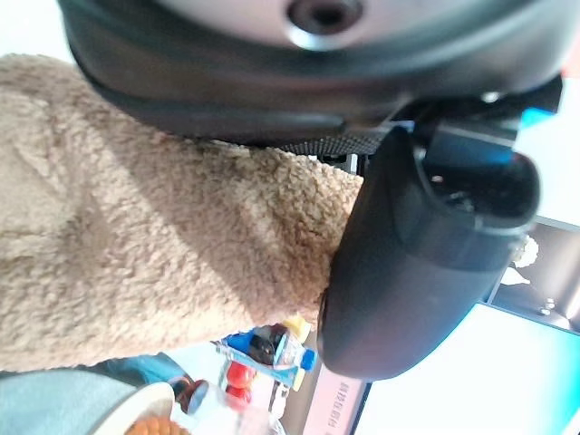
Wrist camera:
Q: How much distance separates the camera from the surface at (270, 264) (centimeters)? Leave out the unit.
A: 7.5
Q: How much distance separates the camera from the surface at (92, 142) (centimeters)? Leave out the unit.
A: 6.6
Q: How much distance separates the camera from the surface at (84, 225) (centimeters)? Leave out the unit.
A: 6.6
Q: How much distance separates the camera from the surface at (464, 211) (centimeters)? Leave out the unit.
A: 4.9
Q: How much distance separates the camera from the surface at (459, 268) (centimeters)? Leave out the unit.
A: 5.2
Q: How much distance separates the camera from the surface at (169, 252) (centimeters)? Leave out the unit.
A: 6.8
